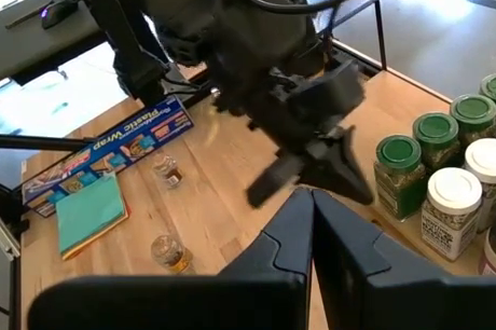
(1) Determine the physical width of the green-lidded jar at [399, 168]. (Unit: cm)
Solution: Best guess: 5.4 cm.
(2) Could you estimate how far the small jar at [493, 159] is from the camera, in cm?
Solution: Its depth is about 32.4 cm.
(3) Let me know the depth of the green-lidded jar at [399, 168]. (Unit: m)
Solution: Around 0.350 m.
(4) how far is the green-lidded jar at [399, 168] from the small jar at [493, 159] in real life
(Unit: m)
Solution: Straight line: 0.084 m.
